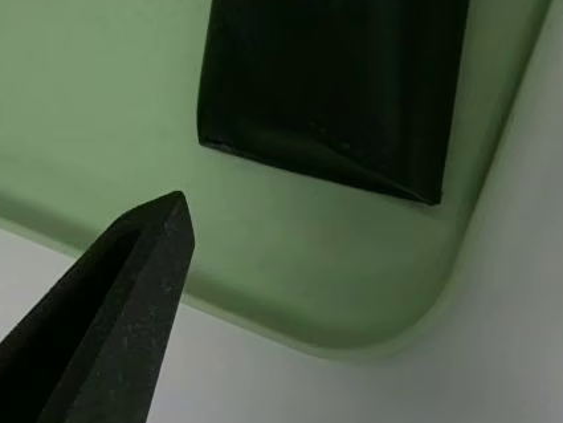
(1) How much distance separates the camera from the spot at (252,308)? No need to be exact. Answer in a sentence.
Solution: Its depth is about 10 inches.
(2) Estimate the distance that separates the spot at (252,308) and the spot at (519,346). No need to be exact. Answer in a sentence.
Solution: My estimate is 3 inches.
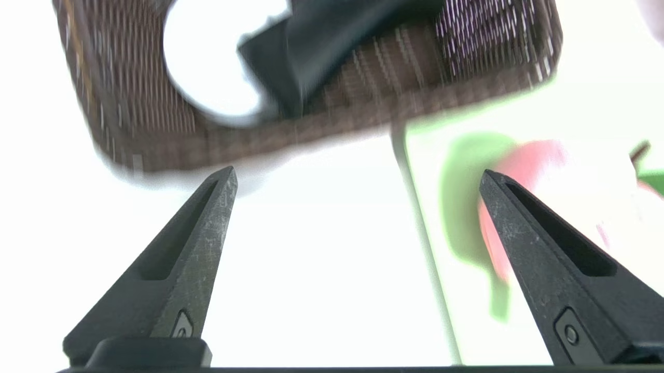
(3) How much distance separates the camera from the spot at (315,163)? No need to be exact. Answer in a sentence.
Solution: Its depth is about 12 inches.
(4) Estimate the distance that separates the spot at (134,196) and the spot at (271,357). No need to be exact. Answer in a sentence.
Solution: My estimate is 7 inches.
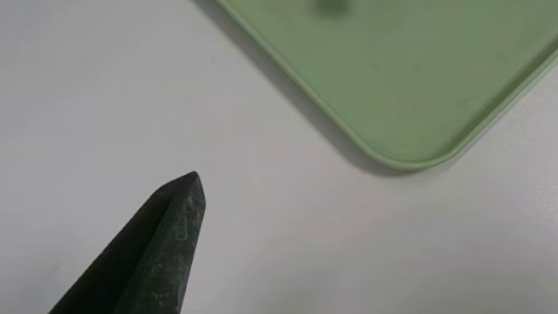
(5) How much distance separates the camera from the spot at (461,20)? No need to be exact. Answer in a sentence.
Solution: Its depth is about 11 inches.
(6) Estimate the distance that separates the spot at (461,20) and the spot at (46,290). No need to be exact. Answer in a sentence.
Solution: My estimate is 10 inches.
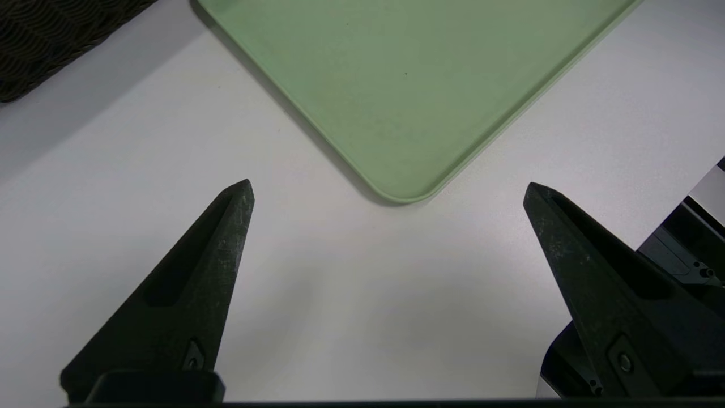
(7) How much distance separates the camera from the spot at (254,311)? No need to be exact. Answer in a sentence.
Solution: Its depth is about 11 inches.
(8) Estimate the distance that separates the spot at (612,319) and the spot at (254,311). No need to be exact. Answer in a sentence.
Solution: My estimate is 9 inches.
